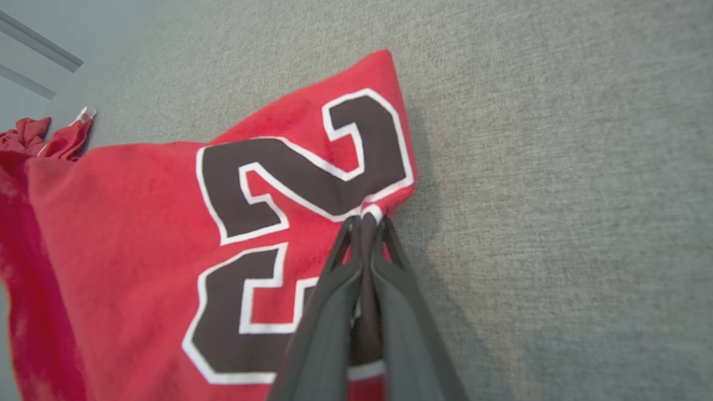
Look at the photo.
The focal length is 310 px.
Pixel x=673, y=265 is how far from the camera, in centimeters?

about 8.7 centimeters

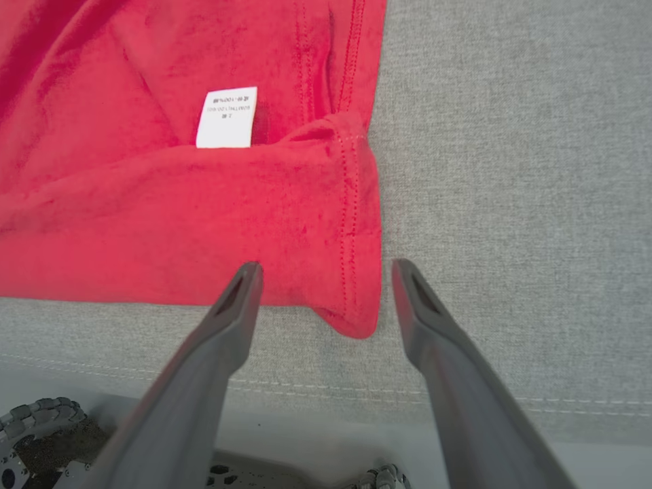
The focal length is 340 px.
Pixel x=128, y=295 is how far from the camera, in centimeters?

about 17.5 centimeters

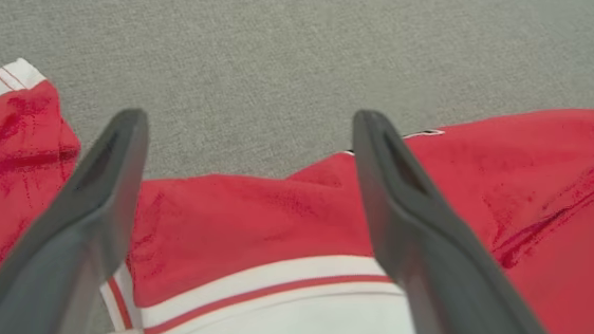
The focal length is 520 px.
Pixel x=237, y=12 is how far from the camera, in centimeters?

about 35.1 centimeters

